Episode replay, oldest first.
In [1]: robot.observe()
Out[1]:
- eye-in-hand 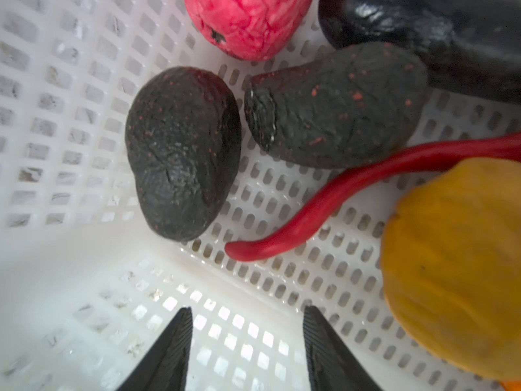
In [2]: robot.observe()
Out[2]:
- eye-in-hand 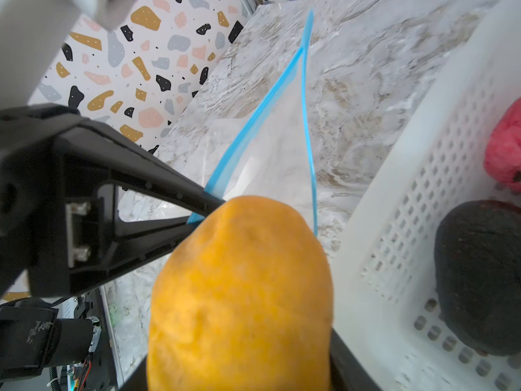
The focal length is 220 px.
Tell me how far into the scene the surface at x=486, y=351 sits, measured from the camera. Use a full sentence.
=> The camera's distance to the surface at x=486, y=351 comes out to 5.7 inches.
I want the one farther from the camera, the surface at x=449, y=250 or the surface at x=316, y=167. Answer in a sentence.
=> Of the surface at x=449, y=250 and the surface at x=316, y=167, the camera is farther from the surface at x=316, y=167.
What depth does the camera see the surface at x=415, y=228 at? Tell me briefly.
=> The depth of the surface at x=415, y=228 is 6.6 inches.
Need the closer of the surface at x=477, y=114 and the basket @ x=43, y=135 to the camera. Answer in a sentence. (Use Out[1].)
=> Between the basket @ x=43, y=135 and the surface at x=477, y=114, the nearer to the camera turns out to be the basket @ x=43, y=135.
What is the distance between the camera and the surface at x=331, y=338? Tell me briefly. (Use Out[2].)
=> The depth of the surface at x=331, y=338 is 2.9 inches.
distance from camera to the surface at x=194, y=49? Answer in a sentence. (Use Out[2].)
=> The distance between the lens and the surface at x=194, y=49 is 22.5 inches.
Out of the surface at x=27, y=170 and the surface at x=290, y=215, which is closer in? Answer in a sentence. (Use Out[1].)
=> Comparing the surface at x=27, y=170 with the surface at x=290, y=215, the nearer to the camera is the surface at x=27, y=170.
